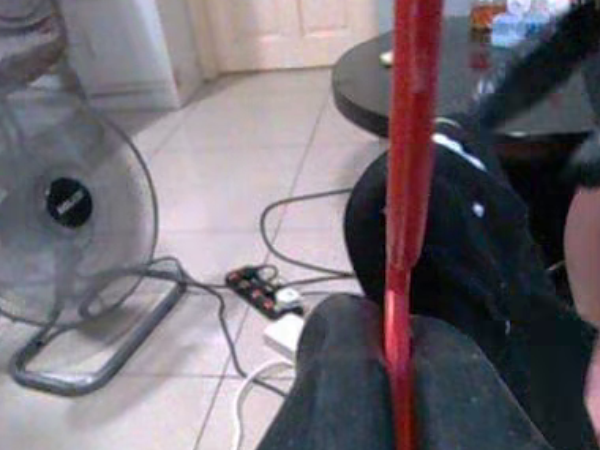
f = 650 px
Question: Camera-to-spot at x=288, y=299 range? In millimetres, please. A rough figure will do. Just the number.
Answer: 1288

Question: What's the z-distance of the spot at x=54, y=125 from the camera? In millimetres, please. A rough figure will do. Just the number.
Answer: 1202

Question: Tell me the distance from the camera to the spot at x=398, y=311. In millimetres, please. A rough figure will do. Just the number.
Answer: 79

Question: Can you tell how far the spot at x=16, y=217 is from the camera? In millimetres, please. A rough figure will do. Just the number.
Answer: 1146

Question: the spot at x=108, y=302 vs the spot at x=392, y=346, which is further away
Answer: spot at x=108, y=302

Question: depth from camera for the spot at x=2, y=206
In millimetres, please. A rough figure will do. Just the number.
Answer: 1129

